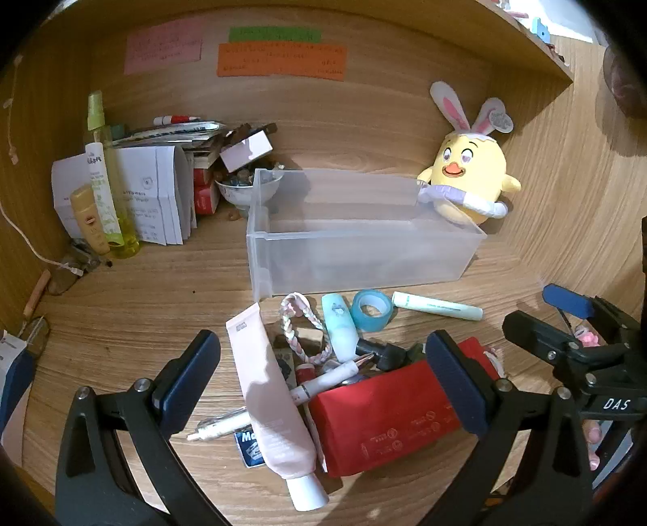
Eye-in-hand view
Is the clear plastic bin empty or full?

Empty

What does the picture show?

Black robot grippers reach over a cluttered wooden surface with a clear plastic bin, a plush chick with bunny ears, a red pouch, tubes and other small items.

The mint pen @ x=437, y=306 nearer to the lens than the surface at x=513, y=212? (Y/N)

Y

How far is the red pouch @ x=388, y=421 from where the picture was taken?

11.9 cm

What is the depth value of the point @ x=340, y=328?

20.4 cm

